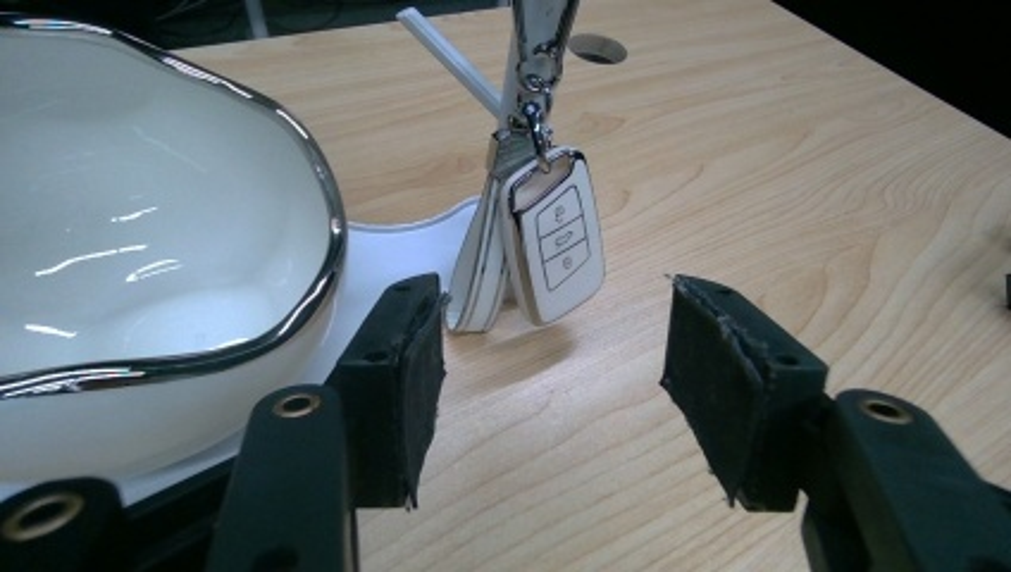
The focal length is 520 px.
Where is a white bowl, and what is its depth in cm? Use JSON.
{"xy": [172, 239], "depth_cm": 19.5}
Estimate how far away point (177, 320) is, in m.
0.199
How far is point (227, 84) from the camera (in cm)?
17.5
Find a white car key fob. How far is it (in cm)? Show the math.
Pixel: (551, 244)
Edges: (503, 245), (599, 225)
Size in the image = √((599 − 503)² + (245 − 225)²) = 98 px
Physical size ≈ 4.0 cm
Distance from the camera = focal length × physical size ÷ size in the image = 520 × 4.0 ÷ 98 = 21.2 cm
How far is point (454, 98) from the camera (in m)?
0.347
